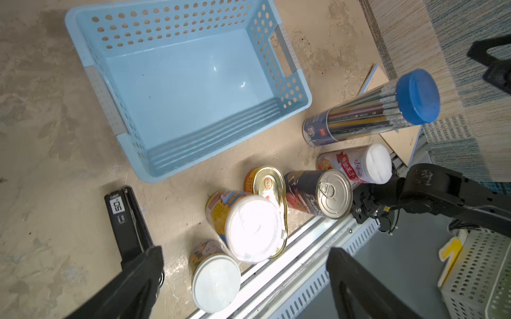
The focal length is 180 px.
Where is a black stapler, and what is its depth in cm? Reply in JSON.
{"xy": [127, 221], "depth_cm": 23.4}
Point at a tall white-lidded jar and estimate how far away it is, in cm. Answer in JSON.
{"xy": [251, 226], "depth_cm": 19.2}
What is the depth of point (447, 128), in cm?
53.7
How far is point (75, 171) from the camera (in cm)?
25.1
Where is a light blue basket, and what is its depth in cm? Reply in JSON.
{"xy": [177, 33], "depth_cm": 29.9}
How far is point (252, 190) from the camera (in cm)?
30.9
